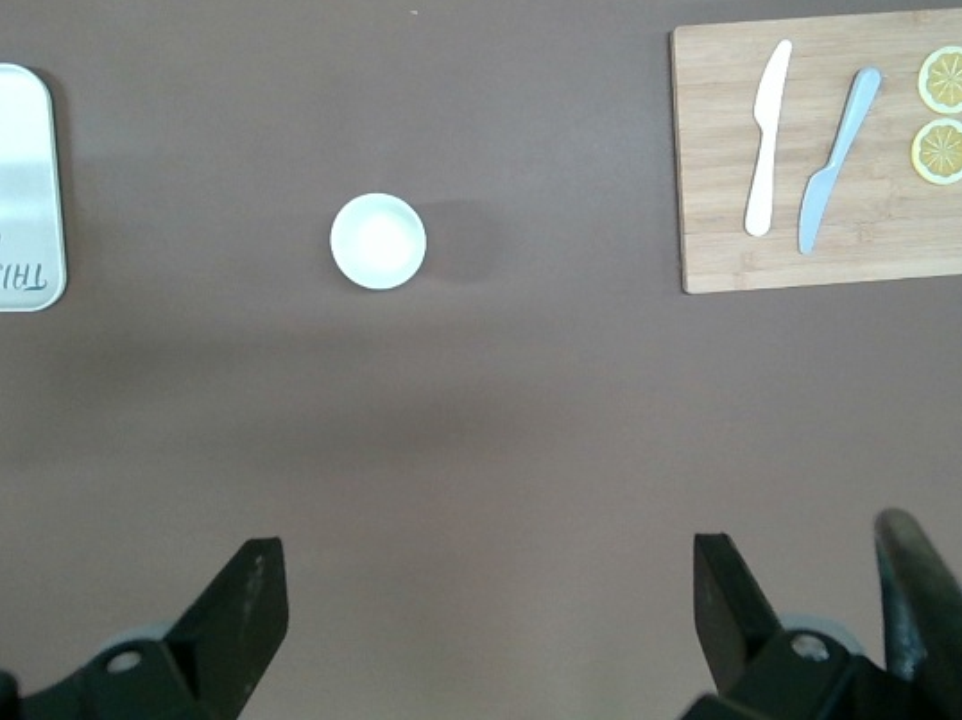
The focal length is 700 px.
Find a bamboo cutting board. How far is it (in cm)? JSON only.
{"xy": [894, 226], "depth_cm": 63.5}
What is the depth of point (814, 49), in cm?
61.4
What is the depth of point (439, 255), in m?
0.641
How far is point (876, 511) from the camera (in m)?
0.672
